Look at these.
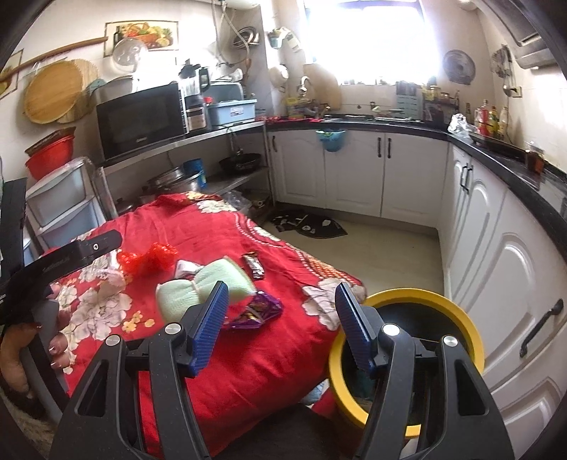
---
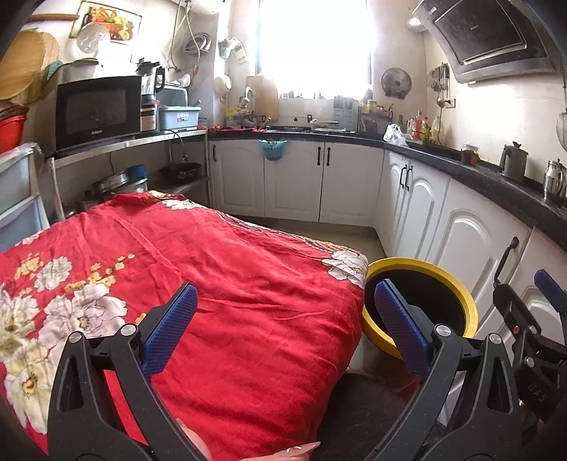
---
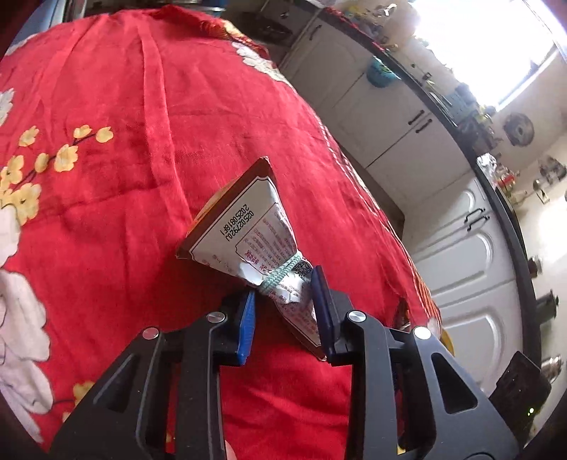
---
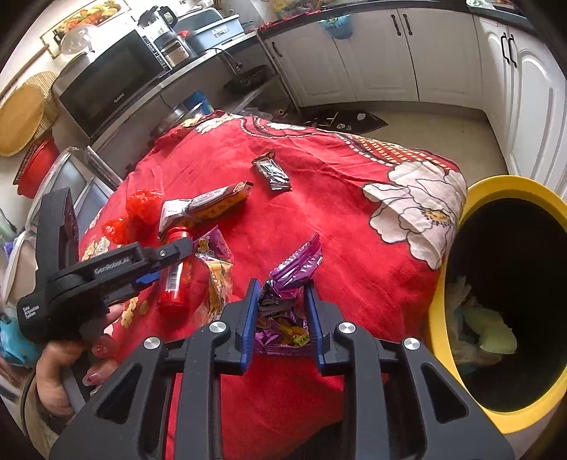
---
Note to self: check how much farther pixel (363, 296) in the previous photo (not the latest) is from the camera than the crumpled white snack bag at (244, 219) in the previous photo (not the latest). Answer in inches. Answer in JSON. {"value_in": 2.7}
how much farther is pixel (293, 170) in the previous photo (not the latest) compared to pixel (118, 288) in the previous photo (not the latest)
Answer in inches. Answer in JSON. {"value_in": 3.8}
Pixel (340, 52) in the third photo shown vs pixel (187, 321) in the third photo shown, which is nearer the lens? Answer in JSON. {"value": "pixel (187, 321) in the third photo shown"}
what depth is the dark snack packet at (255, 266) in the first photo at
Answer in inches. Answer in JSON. {"value_in": 14.7}
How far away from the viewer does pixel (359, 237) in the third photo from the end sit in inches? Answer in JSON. {"value_in": 61.1}
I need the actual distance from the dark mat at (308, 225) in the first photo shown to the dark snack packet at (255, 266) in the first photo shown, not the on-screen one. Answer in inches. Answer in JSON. {"value_in": 48.1}
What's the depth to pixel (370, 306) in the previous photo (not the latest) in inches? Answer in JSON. {"value_in": 6.3}
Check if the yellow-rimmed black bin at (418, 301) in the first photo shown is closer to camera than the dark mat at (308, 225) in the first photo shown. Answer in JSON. {"value": true}
